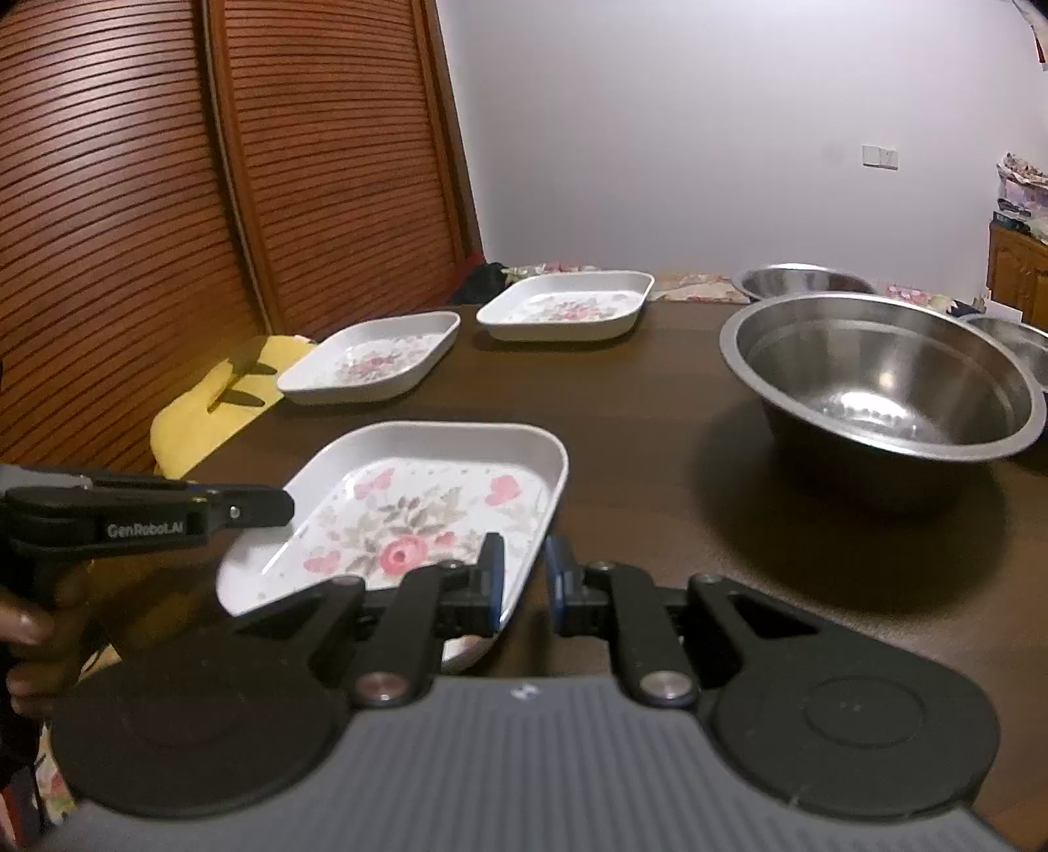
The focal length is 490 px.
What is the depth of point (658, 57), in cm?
151.1
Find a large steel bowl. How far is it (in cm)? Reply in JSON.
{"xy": [885, 398], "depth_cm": 22.6}
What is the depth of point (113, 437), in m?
0.566
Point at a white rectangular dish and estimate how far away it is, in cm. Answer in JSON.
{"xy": [558, 306], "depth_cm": 45.2}
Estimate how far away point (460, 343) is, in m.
0.425
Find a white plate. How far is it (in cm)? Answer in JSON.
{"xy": [376, 359], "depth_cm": 42.1}
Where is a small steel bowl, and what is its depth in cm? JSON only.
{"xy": [784, 279], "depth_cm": 36.0}
